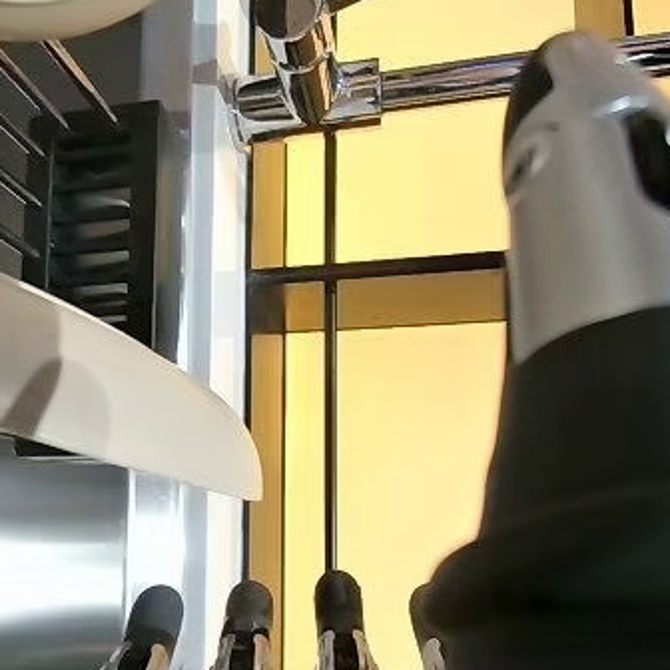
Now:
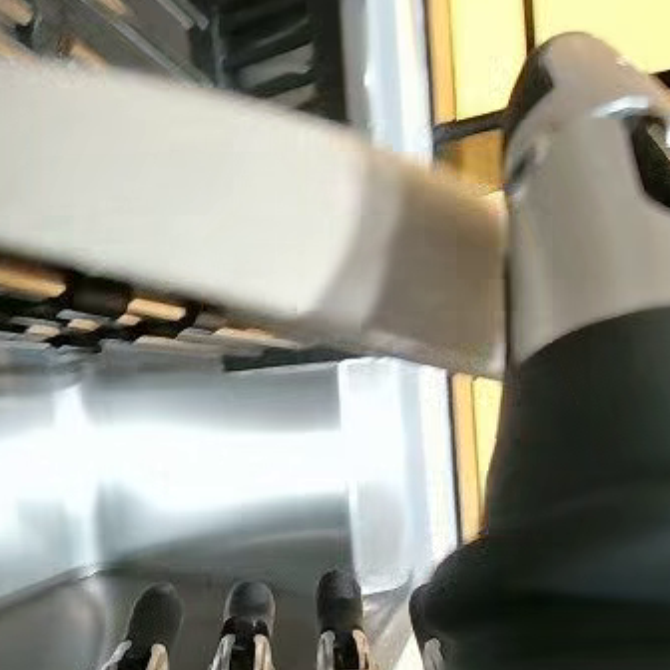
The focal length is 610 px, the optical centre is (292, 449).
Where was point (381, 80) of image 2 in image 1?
[195, 226]
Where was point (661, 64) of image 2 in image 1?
[427, 250]
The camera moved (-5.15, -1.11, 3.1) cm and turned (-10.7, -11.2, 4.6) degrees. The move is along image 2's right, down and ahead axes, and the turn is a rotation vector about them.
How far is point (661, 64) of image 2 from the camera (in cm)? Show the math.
Match in image 1: (427, 250)
Lens distortion: small
With the camera's turn undone = (427, 250) rotated by (10.7, 11.2, -4.6) degrees = (554, 77)
Parallax in x = 554 − 661 = -107 px
Pixels from centre = 554 − 292 = 262 px
Depth = (focal length × move right − pixels from centre × move ahead) ÷ parallax = (610 × (-5.15) − 262 × 3.1) ÷ (-107) = (-3141.5 − 812.2) ÷ (-107) = -3953.7 ÷ (-107) = 37.0 cm
